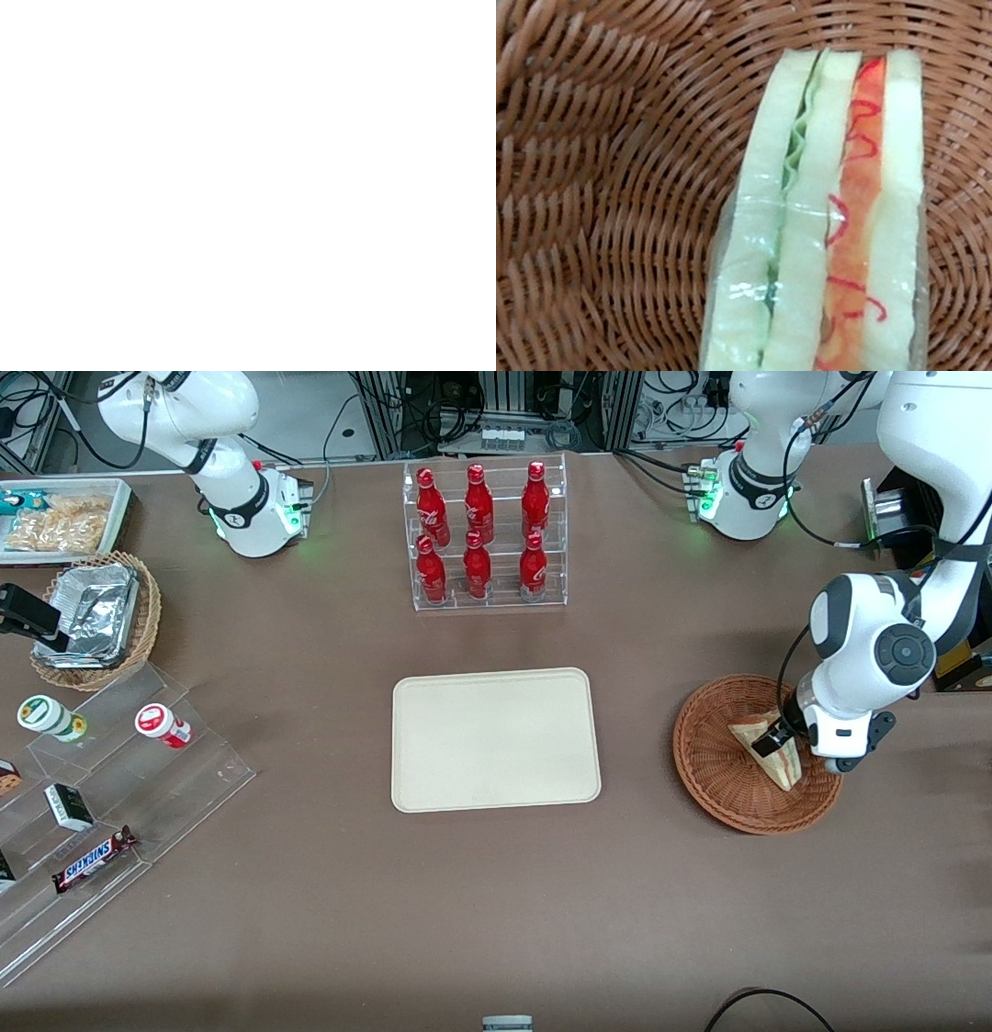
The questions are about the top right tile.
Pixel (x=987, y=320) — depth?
around 21.0 cm

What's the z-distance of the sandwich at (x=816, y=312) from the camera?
around 13.5 cm

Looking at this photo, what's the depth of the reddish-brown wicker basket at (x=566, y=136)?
around 20.8 cm

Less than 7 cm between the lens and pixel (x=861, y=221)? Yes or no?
no

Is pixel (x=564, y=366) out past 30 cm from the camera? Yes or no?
no

